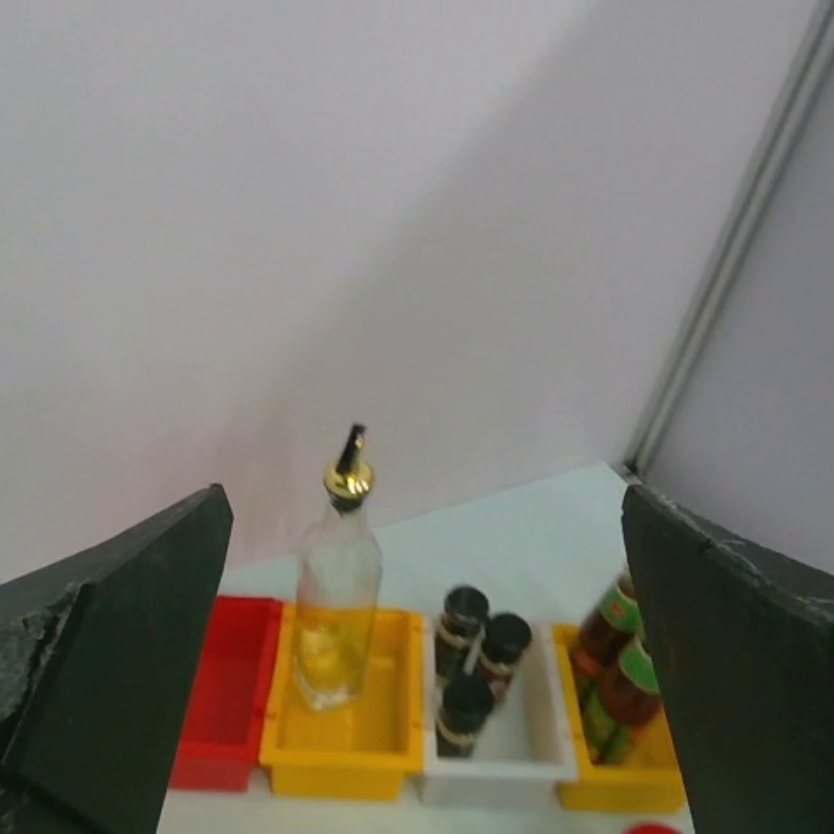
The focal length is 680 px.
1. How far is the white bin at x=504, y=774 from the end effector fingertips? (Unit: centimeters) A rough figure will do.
44 cm
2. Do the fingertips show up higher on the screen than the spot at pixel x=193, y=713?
yes
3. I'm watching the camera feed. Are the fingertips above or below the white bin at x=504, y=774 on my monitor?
above
